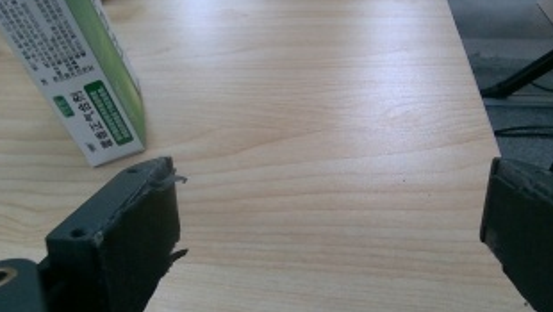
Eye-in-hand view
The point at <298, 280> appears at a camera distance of 14.0 cm.
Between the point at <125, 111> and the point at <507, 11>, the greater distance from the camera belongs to the point at <507, 11>.
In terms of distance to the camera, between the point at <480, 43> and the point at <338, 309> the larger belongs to the point at <480, 43>.
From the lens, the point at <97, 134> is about 19.1 cm away.
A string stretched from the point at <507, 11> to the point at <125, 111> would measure 204.6 cm.
